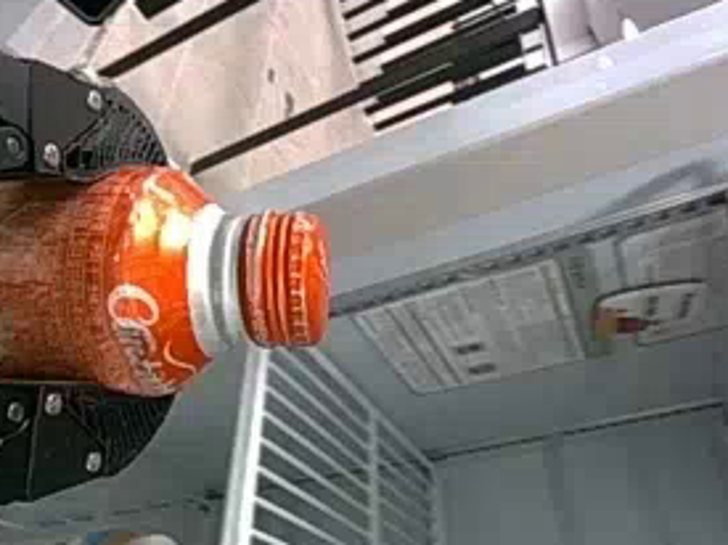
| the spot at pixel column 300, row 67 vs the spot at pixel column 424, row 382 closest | the spot at pixel column 424, row 382 |
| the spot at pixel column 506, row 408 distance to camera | 51.8 centimeters |
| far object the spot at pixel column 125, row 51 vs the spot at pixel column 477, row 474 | the spot at pixel column 125, row 51 |
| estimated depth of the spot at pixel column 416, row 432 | 55.6 centimeters |
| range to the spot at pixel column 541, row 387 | 49.0 centimeters |
